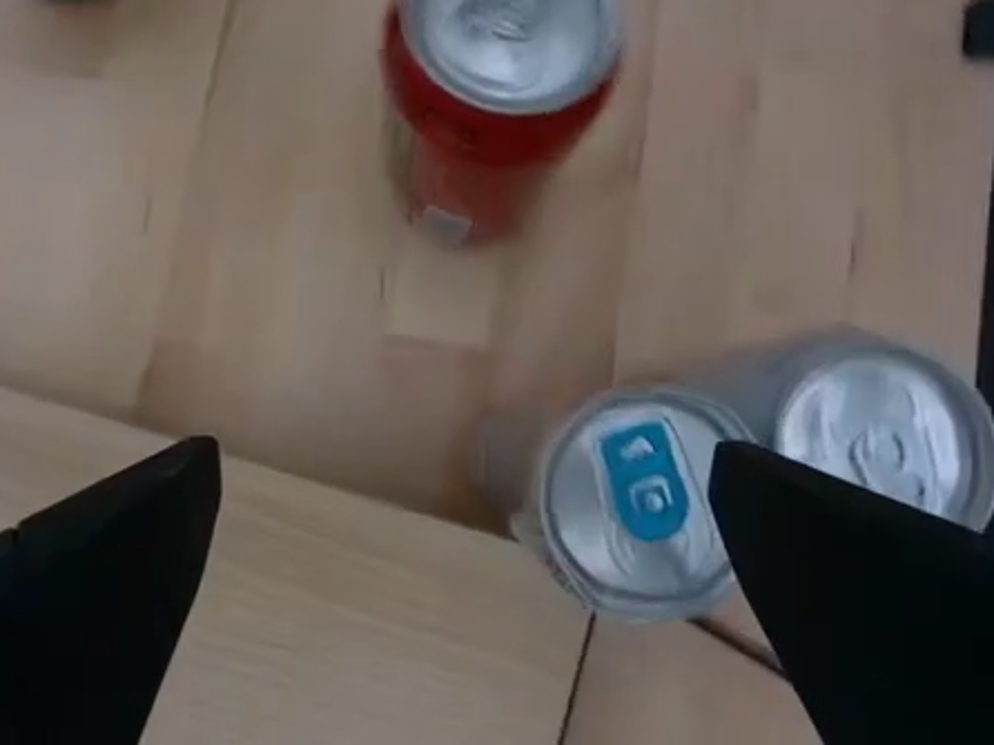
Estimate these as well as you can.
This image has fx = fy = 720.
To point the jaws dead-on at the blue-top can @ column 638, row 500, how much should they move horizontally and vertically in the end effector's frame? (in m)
0.040 metres to the right and 0.029 metres down.
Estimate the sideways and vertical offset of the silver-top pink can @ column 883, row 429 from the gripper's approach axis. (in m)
0.105 metres to the right and 0.022 metres down.
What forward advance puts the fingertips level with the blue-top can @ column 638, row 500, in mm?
40 millimetres.
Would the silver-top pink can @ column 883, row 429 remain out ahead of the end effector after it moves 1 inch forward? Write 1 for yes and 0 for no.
1
